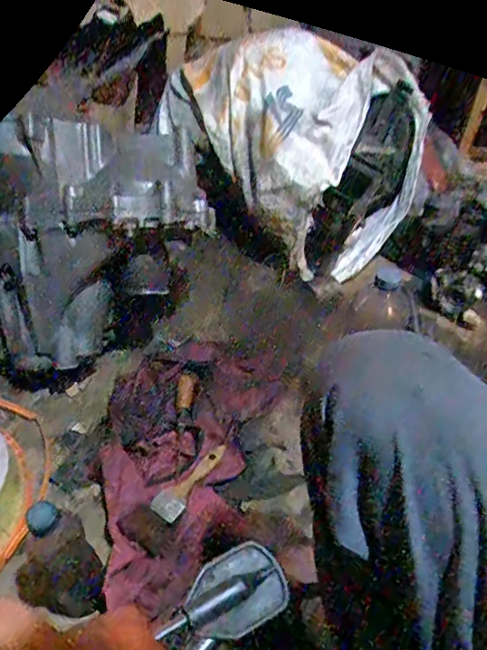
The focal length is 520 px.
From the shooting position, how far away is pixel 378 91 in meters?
1.052

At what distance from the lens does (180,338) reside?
2.885 ft

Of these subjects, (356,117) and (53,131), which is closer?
(53,131)

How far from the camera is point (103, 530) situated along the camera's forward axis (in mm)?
739

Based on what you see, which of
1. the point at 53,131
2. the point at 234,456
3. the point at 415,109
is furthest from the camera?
the point at 415,109

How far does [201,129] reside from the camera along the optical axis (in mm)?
1083

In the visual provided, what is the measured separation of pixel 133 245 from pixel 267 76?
0.501 meters

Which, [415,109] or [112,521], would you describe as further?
[415,109]

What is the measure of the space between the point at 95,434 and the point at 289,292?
1.455ft

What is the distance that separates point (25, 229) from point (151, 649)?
63.9 cm

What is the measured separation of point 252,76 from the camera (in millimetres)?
1026

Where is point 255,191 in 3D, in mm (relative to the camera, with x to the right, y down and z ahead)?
(24, -267, 1033)

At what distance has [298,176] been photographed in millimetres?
967

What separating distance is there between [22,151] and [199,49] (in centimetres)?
55.4

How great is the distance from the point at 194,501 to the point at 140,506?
0.254 feet

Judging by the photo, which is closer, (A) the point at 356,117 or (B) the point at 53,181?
(B) the point at 53,181

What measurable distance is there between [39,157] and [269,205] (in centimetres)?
45.4

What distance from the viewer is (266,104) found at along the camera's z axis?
1020 mm

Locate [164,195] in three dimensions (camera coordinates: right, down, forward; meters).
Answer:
(-0.114, -0.186, 0.741)

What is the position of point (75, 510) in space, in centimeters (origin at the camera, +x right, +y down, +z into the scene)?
(-24.4, 26.9, 75.1)

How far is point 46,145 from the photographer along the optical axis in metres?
0.714

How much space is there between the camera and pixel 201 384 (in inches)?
34.72

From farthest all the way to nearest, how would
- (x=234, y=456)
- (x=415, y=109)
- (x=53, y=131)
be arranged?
1. (x=415, y=109)
2. (x=234, y=456)
3. (x=53, y=131)
